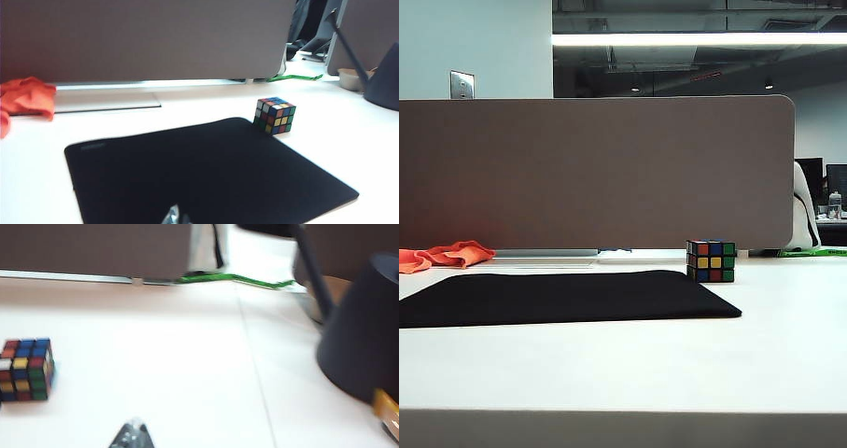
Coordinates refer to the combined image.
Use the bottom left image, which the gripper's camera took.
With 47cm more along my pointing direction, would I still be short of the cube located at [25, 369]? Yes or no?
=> no
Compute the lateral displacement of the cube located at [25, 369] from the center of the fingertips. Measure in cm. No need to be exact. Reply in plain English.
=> Close to 17cm to the left.
